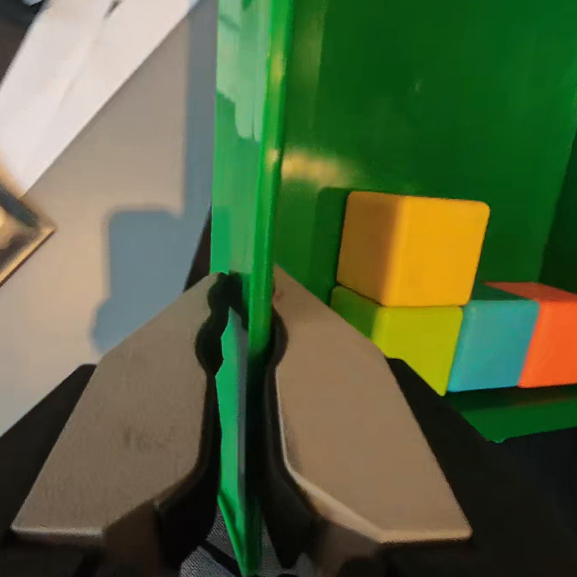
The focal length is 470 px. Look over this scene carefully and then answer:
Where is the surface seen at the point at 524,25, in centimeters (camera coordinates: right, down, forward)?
(9.3, -10.4, 20.6)

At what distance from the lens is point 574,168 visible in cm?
23.7

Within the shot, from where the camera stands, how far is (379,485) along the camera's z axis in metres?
0.070

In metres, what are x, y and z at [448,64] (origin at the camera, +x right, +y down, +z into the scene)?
(0.062, -0.089, 0.201)

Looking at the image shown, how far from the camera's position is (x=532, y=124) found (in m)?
0.225

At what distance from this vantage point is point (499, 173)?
0.227m

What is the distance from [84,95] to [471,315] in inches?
10.40

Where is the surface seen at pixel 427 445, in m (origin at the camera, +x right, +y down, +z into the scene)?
(0.022, 0.026, 0.078)

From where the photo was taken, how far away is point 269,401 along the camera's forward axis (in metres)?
0.086

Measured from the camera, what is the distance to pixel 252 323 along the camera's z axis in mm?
108

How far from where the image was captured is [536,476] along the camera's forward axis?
0.294m

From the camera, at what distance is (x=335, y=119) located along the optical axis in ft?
0.615

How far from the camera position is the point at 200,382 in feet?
0.286
